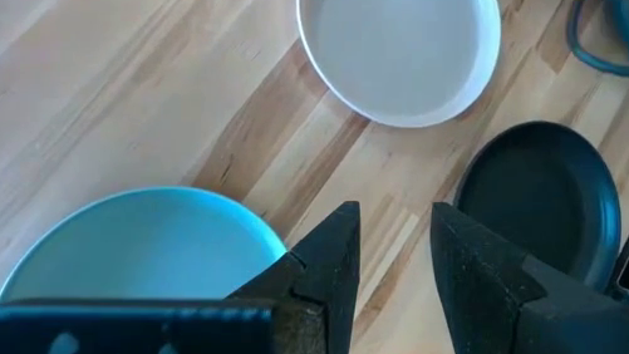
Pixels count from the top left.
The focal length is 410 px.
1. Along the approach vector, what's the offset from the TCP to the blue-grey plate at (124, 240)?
0.139 m
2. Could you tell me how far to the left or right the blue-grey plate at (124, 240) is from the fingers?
left 0.173 m
